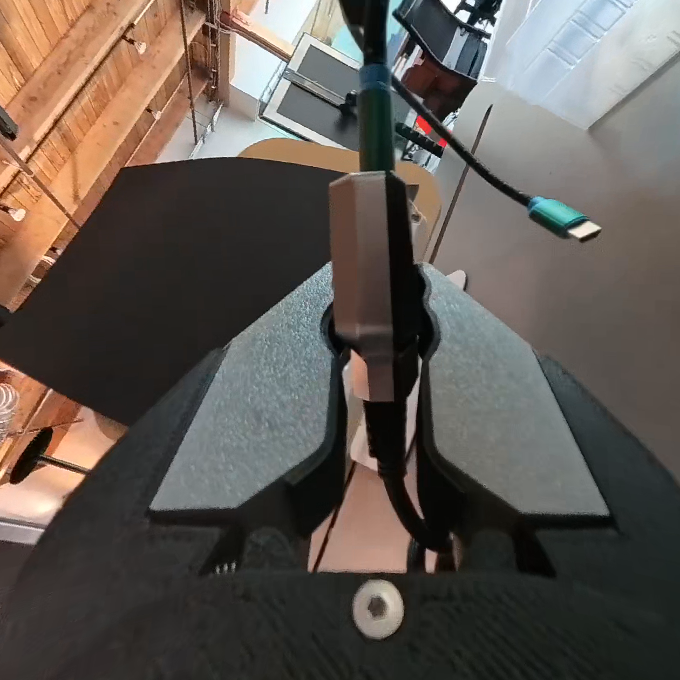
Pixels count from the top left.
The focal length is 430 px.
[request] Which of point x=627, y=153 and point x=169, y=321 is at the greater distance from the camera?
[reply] point x=169, y=321
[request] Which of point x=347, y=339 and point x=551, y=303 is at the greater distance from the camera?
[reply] point x=551, y=303
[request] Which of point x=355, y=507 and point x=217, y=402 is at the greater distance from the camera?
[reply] point x=355, y=507
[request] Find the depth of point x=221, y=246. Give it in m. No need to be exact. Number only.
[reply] 0.43
